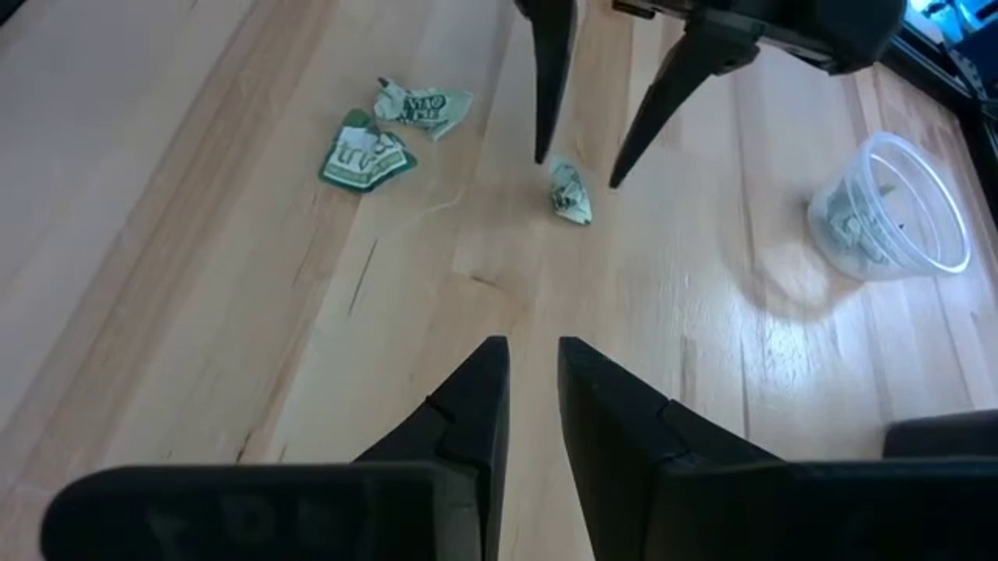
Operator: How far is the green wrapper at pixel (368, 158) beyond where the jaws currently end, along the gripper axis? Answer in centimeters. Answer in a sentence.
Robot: Depth-wise, along the approach, the green wrapper at pixel (368, 158) lies in front of the fingers by 12.7cm.
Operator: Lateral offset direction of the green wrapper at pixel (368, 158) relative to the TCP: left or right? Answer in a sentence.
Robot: With respect to the fingers, the green wrapper at pixel (368, 158) is located on the left.
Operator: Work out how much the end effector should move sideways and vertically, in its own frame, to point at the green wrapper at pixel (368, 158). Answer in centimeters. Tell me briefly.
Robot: It's 6.6cm to the left and 2.7cm up.
